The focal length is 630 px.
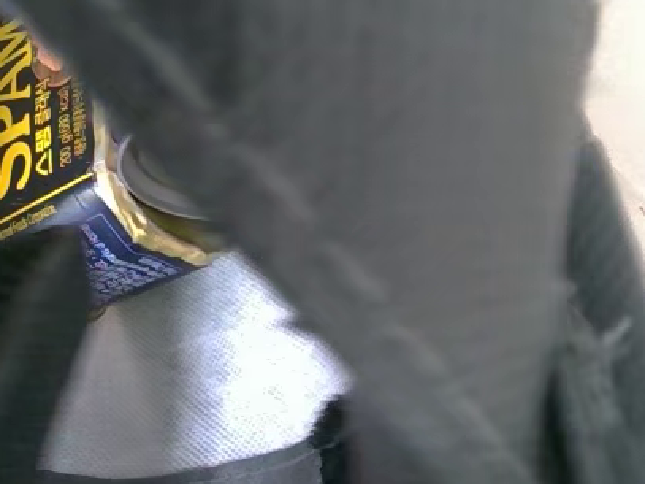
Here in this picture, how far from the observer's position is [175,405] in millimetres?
169

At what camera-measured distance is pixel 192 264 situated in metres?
0.16

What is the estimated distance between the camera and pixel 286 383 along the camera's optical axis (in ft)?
0.51

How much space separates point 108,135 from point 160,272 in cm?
4.0

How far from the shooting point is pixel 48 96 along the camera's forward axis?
0.15m

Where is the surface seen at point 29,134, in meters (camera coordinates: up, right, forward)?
(0.027, -0.075, 0.151)

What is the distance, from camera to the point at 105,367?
17.9 centimetres

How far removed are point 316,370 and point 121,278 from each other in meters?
0.06

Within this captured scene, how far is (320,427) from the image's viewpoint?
14.1 cm

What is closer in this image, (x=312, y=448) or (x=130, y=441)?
(x=312, y=448)

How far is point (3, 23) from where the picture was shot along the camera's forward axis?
0.17 metres

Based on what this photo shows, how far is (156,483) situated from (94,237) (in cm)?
6.7

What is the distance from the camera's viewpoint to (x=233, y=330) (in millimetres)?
167

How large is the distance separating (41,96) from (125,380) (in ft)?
0.27

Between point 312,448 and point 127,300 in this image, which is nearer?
point 312,448

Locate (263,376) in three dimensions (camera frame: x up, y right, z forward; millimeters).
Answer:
(-34, -15, 159)

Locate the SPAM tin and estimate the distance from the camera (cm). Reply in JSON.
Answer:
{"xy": [34, 135], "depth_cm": 14.9}
